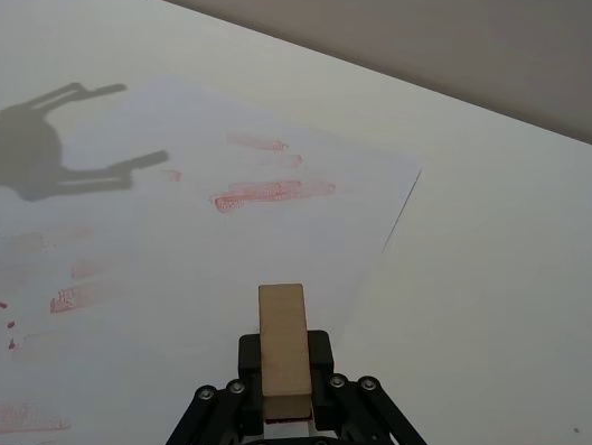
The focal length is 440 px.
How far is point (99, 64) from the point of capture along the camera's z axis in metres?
0.341

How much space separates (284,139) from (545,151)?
173 mm

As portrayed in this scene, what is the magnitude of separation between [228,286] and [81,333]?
7.8 centimetres

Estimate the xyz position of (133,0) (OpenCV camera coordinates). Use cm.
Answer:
(-14.5, -19.8, 39.0)

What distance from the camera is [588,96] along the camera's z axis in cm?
31.9

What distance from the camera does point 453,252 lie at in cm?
25.0

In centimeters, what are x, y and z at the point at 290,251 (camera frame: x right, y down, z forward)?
(-0.3, 1.6, 24.5)

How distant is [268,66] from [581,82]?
220 millimetres

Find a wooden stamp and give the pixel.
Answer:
(283,349)

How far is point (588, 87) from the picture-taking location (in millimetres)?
315

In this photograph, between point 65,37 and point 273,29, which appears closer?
point 65,37

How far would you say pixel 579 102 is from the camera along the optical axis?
1.063 feet

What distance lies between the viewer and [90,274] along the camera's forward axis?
23.4 centimetres

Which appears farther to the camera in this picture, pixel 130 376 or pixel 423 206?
pixel 423 206

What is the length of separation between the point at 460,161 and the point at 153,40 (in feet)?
0.839

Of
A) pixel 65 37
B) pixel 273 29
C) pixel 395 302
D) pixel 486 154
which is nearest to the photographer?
pixel 395 302

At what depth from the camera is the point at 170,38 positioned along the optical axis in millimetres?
358

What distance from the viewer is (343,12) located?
0.369 m
